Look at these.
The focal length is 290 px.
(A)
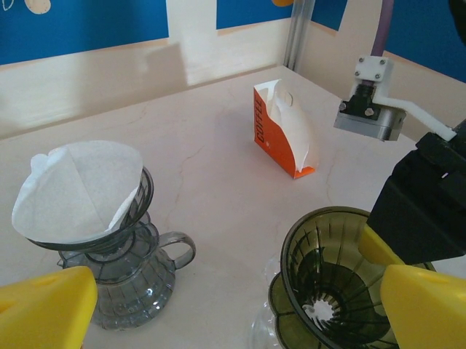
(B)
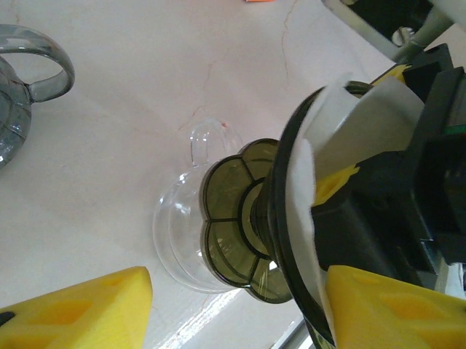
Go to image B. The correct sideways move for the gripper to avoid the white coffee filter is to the left.
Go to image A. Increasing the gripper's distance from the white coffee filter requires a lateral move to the right.
